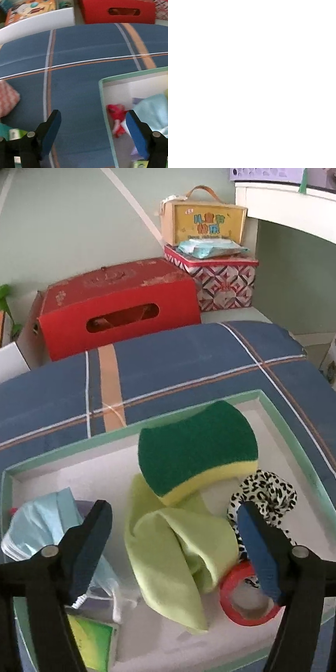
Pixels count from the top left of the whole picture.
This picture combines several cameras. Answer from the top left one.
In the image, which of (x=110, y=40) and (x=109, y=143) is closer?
(x=109, y=143)

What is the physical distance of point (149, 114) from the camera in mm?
130

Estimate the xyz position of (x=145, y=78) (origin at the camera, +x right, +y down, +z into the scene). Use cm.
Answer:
(12.3, -1.0, 20.7)

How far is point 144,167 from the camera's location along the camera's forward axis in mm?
119

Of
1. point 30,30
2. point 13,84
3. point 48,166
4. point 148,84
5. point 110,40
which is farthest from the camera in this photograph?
point 30,30

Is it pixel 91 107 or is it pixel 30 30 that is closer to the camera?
pixel 91 107

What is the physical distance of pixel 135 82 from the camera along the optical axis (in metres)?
0.21

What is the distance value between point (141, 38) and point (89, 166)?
0.32 m

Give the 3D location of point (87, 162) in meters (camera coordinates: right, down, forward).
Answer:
(0.004, 0.125, 0.153)

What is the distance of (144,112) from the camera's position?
5.16 inches

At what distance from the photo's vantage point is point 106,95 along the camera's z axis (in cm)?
20.0

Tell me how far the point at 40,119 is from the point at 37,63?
12.8 cm

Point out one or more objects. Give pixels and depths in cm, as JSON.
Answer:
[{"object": "blue plaid cushion", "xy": [74, 58], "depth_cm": 24.8}, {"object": "white bin", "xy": [30, 26], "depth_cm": 32.2}, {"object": "green-rimmed box", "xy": [102, 96], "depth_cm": 17.3}]

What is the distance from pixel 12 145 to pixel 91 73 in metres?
0.19

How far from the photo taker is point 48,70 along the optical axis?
23.8 cm

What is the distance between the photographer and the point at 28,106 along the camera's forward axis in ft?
0.67

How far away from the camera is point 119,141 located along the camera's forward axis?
6.42 inches

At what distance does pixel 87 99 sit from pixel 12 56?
242mm
